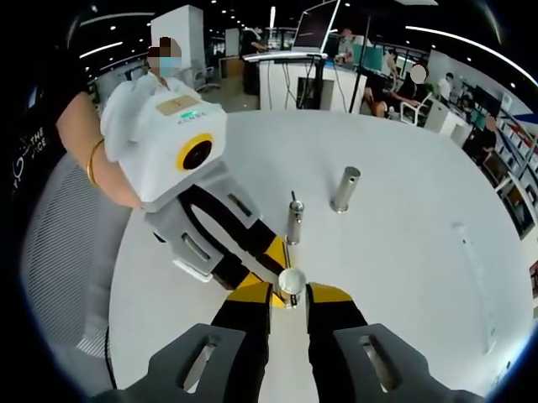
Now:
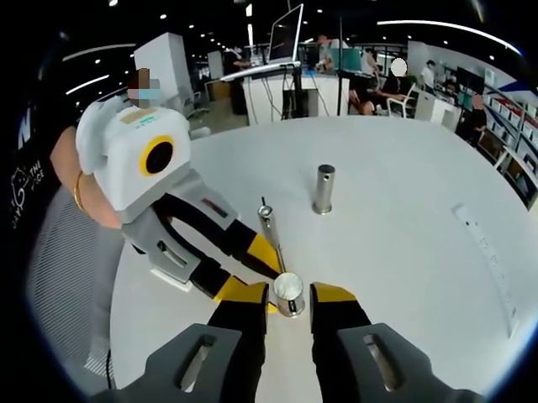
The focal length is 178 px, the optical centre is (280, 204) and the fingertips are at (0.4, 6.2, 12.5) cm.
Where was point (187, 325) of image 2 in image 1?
[191, 324]
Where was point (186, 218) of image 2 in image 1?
[211, 212]
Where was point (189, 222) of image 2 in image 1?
[214, 217]
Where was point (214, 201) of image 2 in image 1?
[240, 198]
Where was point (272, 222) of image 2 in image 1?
[301, 217]
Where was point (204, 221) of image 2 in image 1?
[229, 217]
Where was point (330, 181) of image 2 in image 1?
[354, 183]
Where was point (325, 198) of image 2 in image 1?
[345, 198]
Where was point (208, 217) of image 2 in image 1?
[233, 213]
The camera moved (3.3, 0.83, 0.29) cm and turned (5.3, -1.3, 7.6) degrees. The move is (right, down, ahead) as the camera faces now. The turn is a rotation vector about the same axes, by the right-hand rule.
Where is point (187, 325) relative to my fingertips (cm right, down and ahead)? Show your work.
In image 1: (191, 324)
Lens distortion: too large to triangulate
Depth by eye ~ 13.6 cm
Right of the camera ~ -9.7 cm
Down from the camera ~ 12.7 cm
From the fingertips = (right, down, depth) - fingertips = (-9.7, 12.7, 13.6) - (0.4, 6.2, 12.5) = (-10.1, 6.5, 1.1) cm
Between the fingers? no
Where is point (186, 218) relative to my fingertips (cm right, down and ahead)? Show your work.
In image 1: (211, 212)
Lens distortion: too large to triangulate
Depth by eye ~ 13.5 cm
Right of the camera ~ -7.9 cm
Down from the camera ~ 1.2 cm
From the fingertips = (right, down, depth) - fingertips = (-7.9, 1.2, 13.5) - (0.4, 6.2, 12.5) = (-8.3, -5.0, 1.0) cm
Between the fingers? no
